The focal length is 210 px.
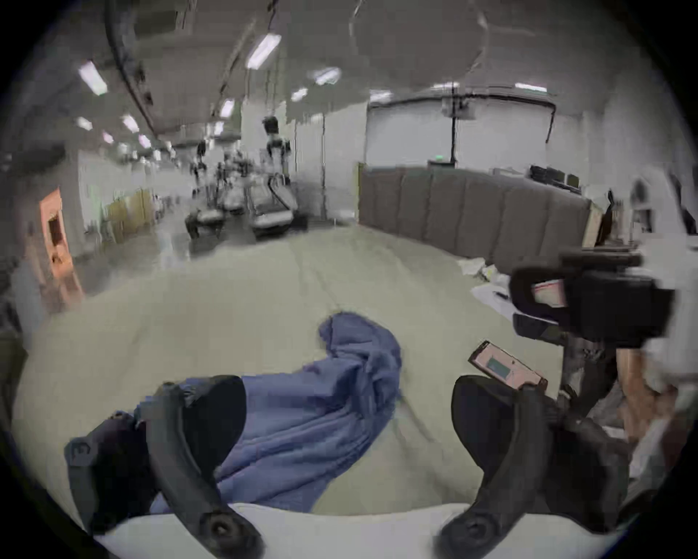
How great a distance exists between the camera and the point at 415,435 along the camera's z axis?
212 mm

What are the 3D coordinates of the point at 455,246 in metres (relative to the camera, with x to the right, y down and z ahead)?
(0.430, -0.137, 0.764)

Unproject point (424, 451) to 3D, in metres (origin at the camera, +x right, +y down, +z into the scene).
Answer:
(0.095, 0.215, 0.190)

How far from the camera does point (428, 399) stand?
26.1 cm

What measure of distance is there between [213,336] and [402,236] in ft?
2.894

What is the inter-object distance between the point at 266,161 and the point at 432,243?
85.63 inches

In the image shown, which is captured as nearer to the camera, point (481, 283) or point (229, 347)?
point (229, 347)

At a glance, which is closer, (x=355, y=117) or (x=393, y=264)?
(x=393, y=264)

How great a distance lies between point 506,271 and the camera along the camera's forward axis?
2.017 feet

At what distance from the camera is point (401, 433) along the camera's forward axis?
21.7 cm

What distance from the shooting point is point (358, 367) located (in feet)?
0.745

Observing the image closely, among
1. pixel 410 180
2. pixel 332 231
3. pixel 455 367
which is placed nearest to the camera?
pixel 455 367

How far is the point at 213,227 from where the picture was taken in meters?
2.892

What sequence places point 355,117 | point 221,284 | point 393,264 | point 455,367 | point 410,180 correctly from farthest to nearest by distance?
point 355,117 > point 410,180 > point 393,264 > point 221,284 > point 455,367

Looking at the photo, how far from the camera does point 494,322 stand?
40.7 cm

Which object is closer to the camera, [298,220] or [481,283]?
[481,283]

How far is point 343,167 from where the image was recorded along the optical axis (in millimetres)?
2702

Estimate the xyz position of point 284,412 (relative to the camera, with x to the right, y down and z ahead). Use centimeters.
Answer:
(-8.3, 16.9, 22.1)

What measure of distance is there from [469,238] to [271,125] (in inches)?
96.06

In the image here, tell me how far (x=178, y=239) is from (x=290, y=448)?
14.296 feet

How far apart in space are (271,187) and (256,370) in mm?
2404

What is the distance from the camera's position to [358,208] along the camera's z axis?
1179 millimetres

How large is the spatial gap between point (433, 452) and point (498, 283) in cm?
55.9
